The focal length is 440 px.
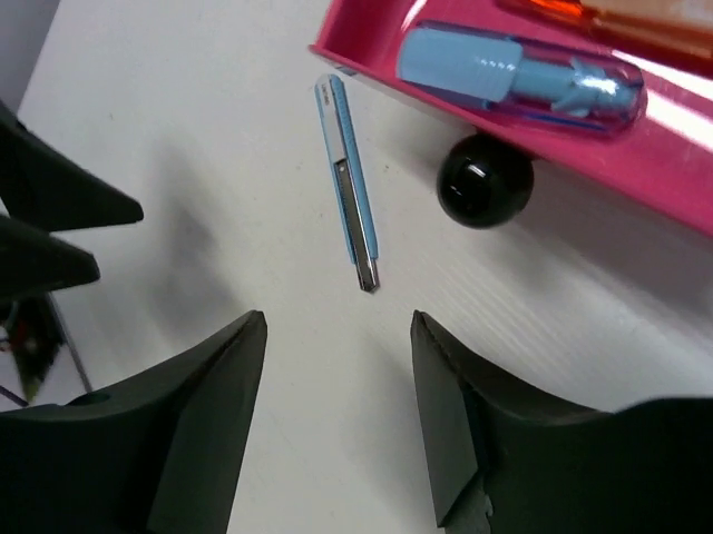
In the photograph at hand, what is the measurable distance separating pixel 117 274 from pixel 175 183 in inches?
4.65

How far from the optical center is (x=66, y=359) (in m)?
0.458

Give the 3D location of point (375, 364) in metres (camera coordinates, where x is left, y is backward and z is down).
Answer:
(-0.011, -0.248, 0.051)

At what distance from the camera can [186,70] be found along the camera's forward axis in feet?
1.265

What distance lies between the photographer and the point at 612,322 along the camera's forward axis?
0.183 meters

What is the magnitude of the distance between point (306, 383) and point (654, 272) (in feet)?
0.639

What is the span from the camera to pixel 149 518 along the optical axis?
72mm

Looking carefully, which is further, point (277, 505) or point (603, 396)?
point (277, 505)

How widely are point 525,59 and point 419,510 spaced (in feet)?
0.692

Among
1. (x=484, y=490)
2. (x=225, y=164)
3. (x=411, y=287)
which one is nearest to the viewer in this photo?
(x=484, y=490)

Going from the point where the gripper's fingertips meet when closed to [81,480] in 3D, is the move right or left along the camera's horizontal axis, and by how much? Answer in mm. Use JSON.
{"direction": "left", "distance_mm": 29}

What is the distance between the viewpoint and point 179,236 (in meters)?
0.367

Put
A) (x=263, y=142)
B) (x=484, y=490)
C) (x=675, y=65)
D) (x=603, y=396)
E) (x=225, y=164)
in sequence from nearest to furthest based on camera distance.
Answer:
(x=484, y=490), (x=675, y=65), (x=603, y=396), (x=263, y=142), (x=225, y=164)

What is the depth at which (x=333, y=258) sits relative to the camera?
0.271 metres

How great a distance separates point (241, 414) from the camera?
11.9 cm

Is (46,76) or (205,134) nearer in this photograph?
(205,134)

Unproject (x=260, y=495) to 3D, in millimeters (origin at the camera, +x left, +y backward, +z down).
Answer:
(64, -289, 148)

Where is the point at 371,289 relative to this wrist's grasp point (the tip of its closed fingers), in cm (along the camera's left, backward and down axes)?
(-1.5, -10.1, -0.7)

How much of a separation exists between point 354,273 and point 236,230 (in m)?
0.114

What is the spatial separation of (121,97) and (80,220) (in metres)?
0.246

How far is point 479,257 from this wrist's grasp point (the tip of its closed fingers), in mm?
100

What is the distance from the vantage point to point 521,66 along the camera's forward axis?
0.442 feet

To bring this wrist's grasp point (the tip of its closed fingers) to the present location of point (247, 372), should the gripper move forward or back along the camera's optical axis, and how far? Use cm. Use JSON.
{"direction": "back", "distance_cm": 2.3}

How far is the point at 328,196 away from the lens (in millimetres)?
278

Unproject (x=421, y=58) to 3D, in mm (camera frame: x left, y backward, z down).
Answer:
(-23, -153, -76)

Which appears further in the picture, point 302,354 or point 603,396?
point 302,354

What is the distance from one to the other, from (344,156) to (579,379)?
174 millimetres
